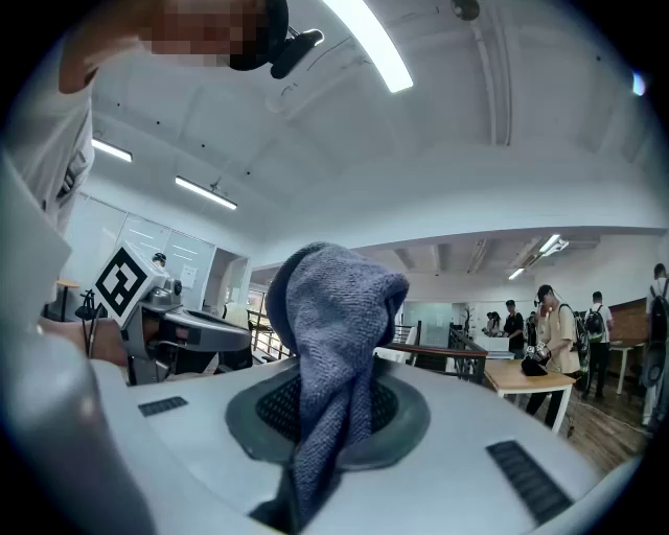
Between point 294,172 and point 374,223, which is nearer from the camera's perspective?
point 374,223

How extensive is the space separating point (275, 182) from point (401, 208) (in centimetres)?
254.3

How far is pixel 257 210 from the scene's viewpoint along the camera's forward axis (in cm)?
361.7

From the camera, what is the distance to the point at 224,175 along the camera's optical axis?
258.1 cm

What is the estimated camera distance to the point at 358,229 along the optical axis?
218.1 cm

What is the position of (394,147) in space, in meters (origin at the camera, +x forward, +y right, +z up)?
(1.997, 0.953, 1.976)

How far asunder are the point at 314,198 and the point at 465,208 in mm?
2651

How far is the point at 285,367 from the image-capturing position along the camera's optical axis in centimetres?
7.8

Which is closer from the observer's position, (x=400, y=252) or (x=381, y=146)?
(x=381, y=146)

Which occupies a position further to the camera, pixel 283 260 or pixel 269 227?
pixel 269 227

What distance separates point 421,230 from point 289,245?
2.48 metres

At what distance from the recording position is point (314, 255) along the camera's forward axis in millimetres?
101

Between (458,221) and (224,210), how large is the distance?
174.01 inches

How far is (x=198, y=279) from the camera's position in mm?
2882

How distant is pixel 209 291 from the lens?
14.201 feet

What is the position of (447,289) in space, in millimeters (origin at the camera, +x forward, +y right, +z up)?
(5169, 4294, -616)

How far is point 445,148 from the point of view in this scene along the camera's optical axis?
5.178 feet
